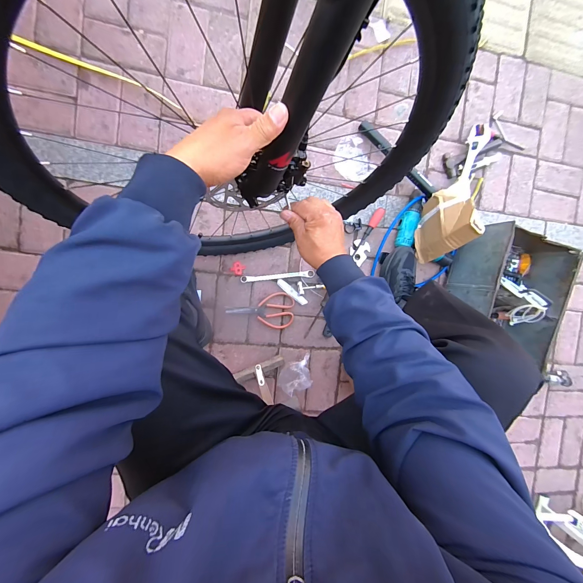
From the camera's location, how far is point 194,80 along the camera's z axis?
729mm

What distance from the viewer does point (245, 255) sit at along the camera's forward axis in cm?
80.1

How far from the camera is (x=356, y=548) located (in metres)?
0.211

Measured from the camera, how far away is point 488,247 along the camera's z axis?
749 millimetres

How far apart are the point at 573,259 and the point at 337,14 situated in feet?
3.186

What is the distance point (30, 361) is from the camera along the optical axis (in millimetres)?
186

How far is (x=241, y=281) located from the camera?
0.798 m

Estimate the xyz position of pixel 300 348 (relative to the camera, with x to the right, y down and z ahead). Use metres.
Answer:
(0.029, 0.177, 0.846)

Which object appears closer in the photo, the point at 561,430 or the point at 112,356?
the point at 112,356

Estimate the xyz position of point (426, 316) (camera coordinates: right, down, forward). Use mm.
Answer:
(269, 49, 549)

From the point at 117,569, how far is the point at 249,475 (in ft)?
0.303

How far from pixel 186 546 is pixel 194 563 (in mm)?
10

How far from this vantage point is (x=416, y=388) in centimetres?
32.1

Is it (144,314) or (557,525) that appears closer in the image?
(144,314)

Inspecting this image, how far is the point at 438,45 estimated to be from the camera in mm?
318

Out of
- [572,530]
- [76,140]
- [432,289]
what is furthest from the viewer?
[572,530]

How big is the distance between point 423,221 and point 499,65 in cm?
57.7

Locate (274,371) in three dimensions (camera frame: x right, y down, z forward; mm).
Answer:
(-53, 245, 838)

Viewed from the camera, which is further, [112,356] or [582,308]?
[582,308]

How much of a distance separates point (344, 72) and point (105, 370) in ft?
3.085

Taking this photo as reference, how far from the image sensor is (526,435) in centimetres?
99.1

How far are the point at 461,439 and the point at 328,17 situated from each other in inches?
15.31

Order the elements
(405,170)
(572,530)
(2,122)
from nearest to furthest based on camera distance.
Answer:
(2,122), (405,170), (572,530)
